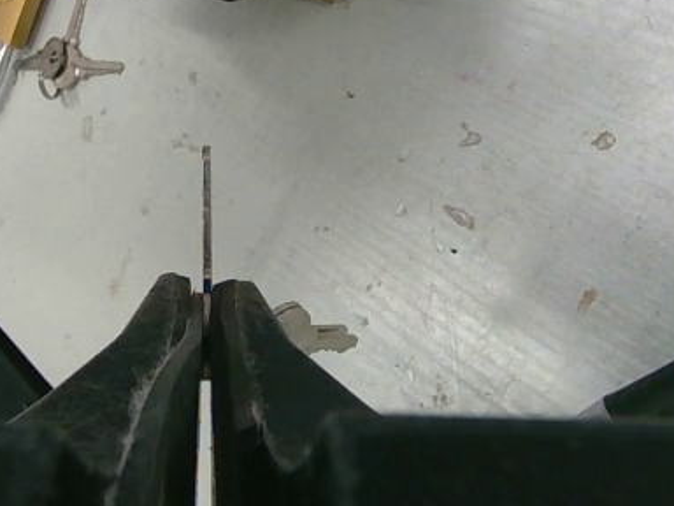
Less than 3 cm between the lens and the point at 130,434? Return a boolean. false
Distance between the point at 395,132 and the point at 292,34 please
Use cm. roughly 5.6 cm
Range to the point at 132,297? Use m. roughly 0.306 m
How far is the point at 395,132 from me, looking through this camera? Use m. roughly 0.247 m
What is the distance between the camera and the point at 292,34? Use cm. roughly 26.8 cm
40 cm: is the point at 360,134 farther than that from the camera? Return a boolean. false
